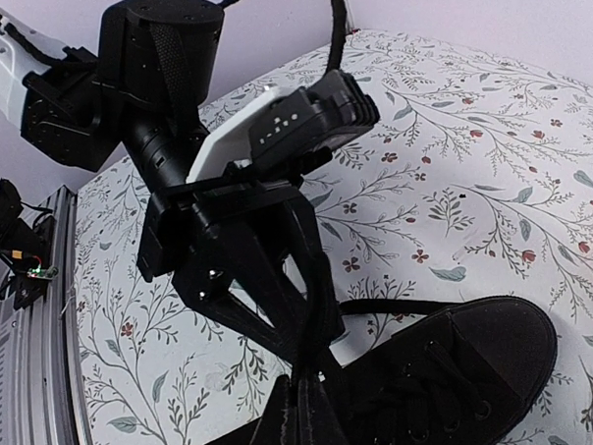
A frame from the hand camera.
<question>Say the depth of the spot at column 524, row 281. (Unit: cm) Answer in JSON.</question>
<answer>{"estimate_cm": 20.1}</answer>
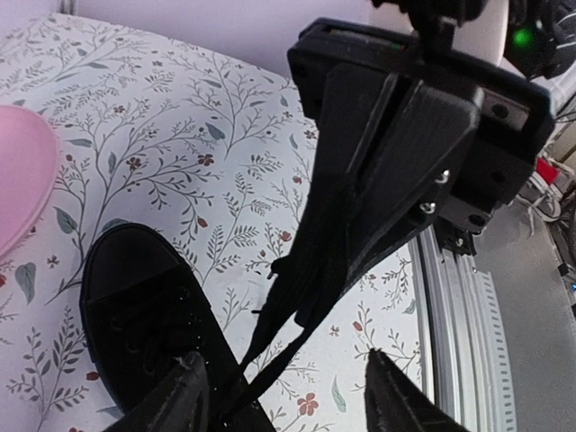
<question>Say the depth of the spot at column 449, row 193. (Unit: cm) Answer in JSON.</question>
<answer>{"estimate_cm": 11.1}</answer>
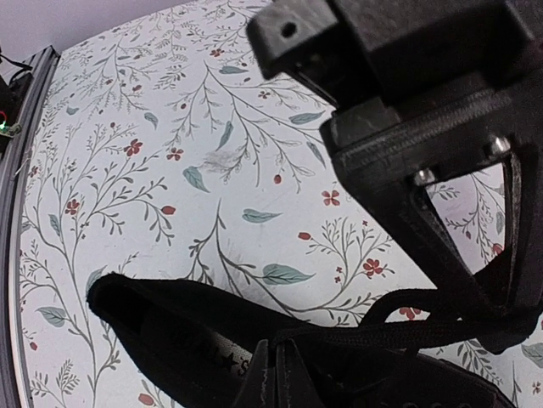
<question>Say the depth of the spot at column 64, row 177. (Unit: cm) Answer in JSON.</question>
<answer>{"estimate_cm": 22.7}</answer>
